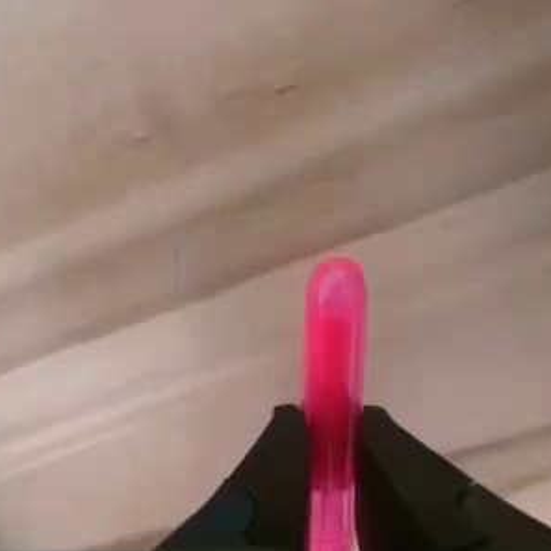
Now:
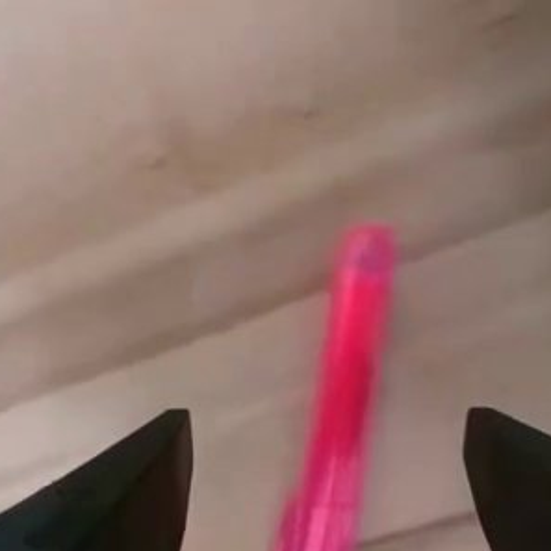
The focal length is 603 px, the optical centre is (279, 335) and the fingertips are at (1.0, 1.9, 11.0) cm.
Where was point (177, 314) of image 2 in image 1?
[164, 282]
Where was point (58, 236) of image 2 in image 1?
[46, 211]
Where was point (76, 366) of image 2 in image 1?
[70, 331]
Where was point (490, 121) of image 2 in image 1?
[462, 97]
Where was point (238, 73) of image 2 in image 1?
[217, 52]
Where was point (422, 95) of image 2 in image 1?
[396, 72]
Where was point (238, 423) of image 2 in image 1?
[226, 378]
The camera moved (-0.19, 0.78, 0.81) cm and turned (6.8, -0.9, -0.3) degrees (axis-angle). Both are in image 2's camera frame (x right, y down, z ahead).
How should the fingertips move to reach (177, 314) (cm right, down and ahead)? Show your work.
In image 1: (164, 282)
Lens distortion: small
Corrected for the turn = (164, 282) rotated by (-6.8, 0.9, 0.3) degrees = (174, 353)
Disparity in y = 353 - 314 = 39 px
Pixels from centre = 353 - 335 = 18 px
Depth = (focal length * move down - pixels from centre * move ahead) / disparity = (603 * 0.78 - 18 * 0.81) / 39 = (470.34 - 14.58) / 39 = 455.76 / 39 = 11.7 cm
Right of the camera = (x - centre x) * depth / focal length = (177 - 279) * 11.7 / 603 = -2.0 cm
Down from the camera = (y - centre y) * depth / focal length = (314 - 335) * 11.7 / 603 = -0.4 cm
From the fingertips = (right, down, depth) - fingertips = (-2.0, -0.4, 11.7) - (1.0, 1.9, 11.0) = (-3.0, -2.3, 0.7) cm
Between the fingers? no
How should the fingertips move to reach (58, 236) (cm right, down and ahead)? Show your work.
In image 1: (46, 211)
Lens distortion: small
Corrected for the turn = (46, 211) rotated by (-6.8, 0.9, 0.3) degrees = (61, 283)
Disparity in y = 283 - 236 = 47 px
Pixels from centre = 283 - 335 = -52 px
Depth = (focal length * move down - pixels from centre * move ahead) / disparity = (603 * 0.78 - (-52) * 0.81) / 47 = (470.34 - (-42.12)) / 47 = 512.46 / 47 = 10.9 cm
Right of the camera = (x - centre x) * depth / focal length = (58 - 279) * 10.9 / 603 = -4.0 cm
Down from the camera = (y - centre y) * depth / focal length = (236 - 335) * 10.9 / 603 = -1.8 cm
From the fingertips = (right, down, depth) - fingertips = (-4.0, -1.8, 10.9) - (1.0, 1.9, 11.0) = (-5.0, -3.7, -0.1) cm
Between the fingers? no
